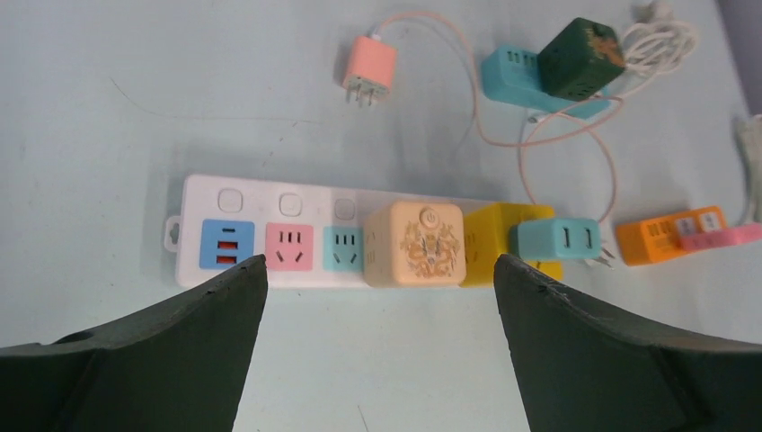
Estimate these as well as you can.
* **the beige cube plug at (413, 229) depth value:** 25.4 cm.
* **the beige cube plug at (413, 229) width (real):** 7.1 cm.
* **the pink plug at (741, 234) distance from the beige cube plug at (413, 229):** 37.3 cm.
